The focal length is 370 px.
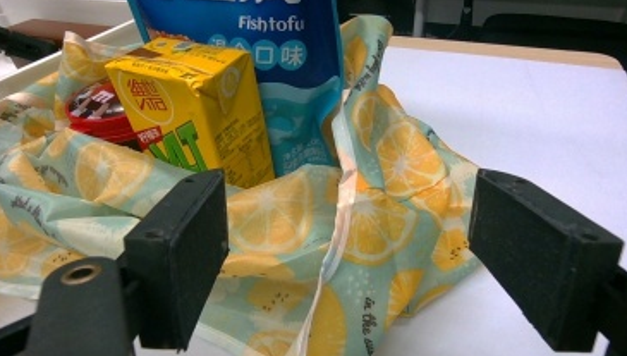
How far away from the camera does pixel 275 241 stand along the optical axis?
0.580 feet

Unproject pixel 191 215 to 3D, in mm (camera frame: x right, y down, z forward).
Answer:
(-25, 8, 76)

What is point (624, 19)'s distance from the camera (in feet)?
4.316

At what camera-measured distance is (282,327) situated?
0.179 m

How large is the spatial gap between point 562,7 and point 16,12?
164.0cm

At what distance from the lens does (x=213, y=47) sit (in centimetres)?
18.7

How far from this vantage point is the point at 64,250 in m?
0.213

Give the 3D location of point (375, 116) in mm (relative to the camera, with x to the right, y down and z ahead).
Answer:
(32, -32, 192)

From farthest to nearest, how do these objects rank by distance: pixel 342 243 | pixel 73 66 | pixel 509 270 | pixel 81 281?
pixel 73 66 > pixel 342 243 > pixel 509 270 > pixel 81 281

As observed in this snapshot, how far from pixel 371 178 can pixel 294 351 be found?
7.8cm

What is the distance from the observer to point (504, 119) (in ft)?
1.035

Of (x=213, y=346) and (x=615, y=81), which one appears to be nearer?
(x=213, y=346)

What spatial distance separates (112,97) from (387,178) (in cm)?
17.0

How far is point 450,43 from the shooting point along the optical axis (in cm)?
47.4

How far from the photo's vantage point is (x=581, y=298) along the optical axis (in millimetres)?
68

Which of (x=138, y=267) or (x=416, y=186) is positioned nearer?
(x=138, y=267)

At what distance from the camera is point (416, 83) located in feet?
1.218

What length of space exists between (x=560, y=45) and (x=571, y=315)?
109.7 cm

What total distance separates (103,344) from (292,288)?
0.463 feet

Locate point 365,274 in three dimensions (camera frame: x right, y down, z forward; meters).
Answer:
(0.021, 0.039, 0.152)

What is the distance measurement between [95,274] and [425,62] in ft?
1.320

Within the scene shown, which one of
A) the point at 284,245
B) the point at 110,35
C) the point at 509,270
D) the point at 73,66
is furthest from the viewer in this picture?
the point at 110,35

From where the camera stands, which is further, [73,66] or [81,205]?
[73,66]
